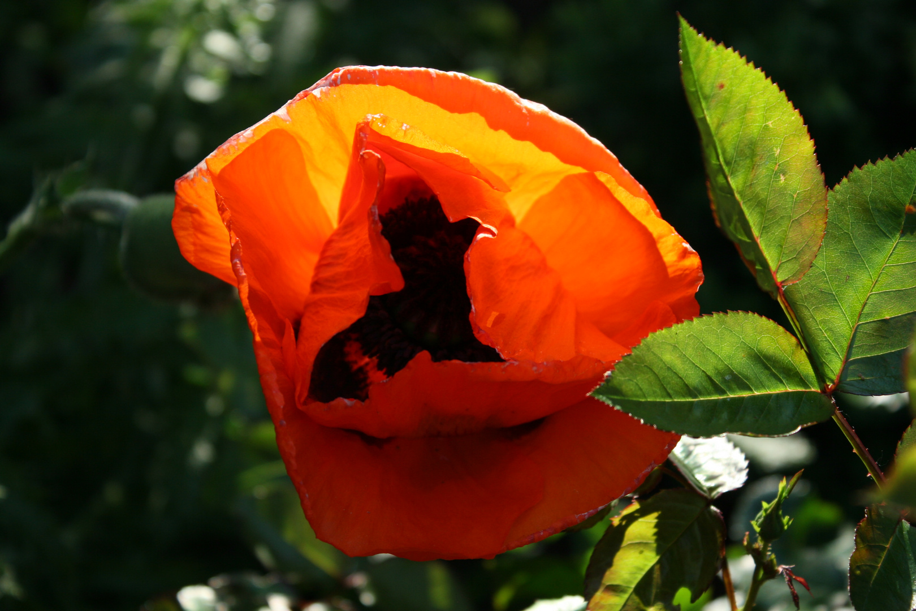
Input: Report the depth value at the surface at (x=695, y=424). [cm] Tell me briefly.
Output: It's roughly 20.2 cm from the lens.
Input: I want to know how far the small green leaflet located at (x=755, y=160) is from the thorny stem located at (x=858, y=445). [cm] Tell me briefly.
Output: Approximately 5.2 cm.
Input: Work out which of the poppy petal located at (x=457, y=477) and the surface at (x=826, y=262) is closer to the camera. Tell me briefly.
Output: the surface at (x=826, y=262)
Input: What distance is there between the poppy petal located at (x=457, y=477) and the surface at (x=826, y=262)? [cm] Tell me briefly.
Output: The distance is about 8.3 cm.
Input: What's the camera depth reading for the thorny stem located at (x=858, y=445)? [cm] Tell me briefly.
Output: 21.2 cm.
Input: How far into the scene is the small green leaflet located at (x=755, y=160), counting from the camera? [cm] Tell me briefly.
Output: The depth is 21.7 cm.
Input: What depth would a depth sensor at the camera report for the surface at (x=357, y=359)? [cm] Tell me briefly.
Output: Close to 28.7 cm.
